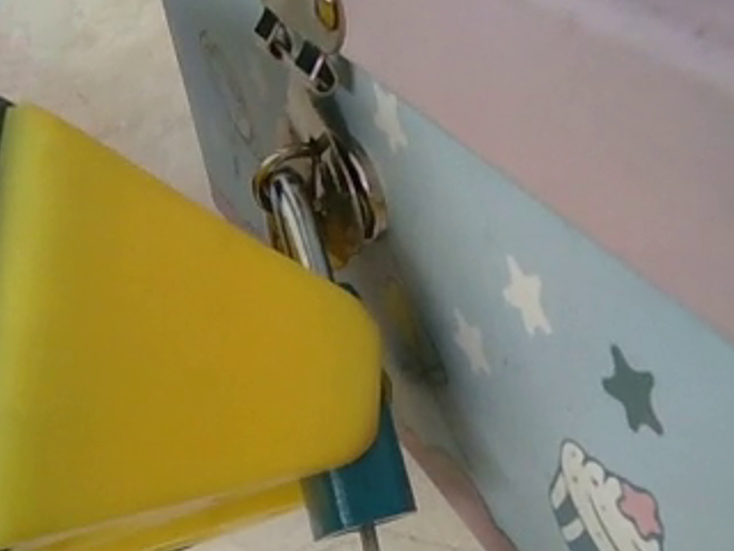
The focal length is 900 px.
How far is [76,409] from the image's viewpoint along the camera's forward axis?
6.7 centimetres

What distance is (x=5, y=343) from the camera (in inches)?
2.56

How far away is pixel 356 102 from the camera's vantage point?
3.77 inches

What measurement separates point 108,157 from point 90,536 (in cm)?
3.0

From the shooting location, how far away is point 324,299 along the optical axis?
0.085 metres

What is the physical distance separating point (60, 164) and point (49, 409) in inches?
0.73

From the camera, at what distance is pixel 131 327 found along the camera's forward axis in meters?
0.071

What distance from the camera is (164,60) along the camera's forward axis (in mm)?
390

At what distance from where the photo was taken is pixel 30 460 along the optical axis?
0.064m

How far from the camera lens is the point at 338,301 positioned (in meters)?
0.086

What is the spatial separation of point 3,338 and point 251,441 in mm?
22

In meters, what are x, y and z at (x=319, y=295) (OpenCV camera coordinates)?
(-0.004, 0.002, 0.085)

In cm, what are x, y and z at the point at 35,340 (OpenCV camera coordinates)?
(-2.4, 0.5, 6.6)

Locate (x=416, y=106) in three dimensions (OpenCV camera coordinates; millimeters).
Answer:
(4, -15, 80)

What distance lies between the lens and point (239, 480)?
7.5 cm

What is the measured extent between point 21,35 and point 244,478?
0.494 m
